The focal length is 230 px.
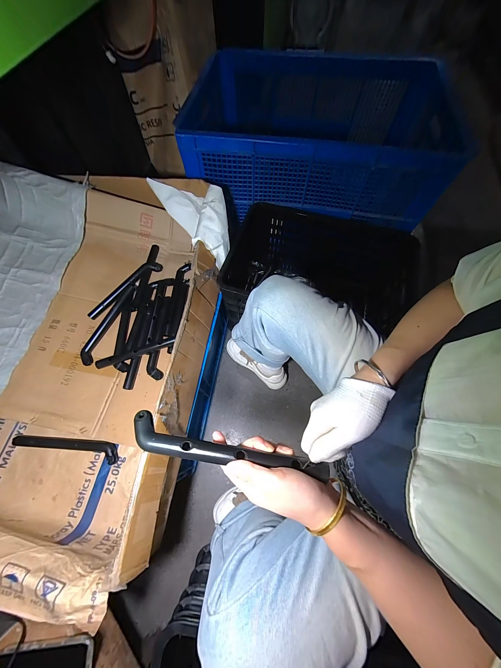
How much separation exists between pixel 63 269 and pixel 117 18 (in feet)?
2.291

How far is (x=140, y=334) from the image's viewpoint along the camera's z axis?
25.17 inches

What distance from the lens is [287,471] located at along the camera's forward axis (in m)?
0.257

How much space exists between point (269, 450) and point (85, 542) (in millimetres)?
468

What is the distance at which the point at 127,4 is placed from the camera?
61.4cm

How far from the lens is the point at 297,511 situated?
0.241 m

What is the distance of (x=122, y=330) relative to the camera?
653mm

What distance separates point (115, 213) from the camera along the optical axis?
71.8 cm

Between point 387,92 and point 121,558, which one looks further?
point 387,92

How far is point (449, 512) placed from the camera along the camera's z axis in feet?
0.556

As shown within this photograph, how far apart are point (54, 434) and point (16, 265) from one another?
493mm

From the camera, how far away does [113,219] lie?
28.41 inches

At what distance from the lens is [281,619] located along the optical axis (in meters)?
0.279

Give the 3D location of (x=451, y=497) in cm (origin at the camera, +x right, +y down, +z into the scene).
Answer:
(14.5, 11.8, 16.8)

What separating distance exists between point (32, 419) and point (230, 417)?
52.0cm

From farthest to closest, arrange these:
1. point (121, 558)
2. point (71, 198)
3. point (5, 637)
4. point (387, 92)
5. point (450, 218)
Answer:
point (450, 218) > point (387, 92) > point (71, 198) > point (5, 637) > point (121, 558)

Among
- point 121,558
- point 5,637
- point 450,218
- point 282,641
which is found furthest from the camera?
point 450,218

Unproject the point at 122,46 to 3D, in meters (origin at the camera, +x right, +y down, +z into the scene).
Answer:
(-0.383, -0.859, 0.695)

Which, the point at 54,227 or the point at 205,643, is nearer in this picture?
the point at 205,643

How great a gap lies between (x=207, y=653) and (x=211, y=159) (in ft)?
3.161

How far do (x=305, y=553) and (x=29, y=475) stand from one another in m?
0.608

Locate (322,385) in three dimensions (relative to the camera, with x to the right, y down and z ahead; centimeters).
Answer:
(14.9, 10.7, 48.5)
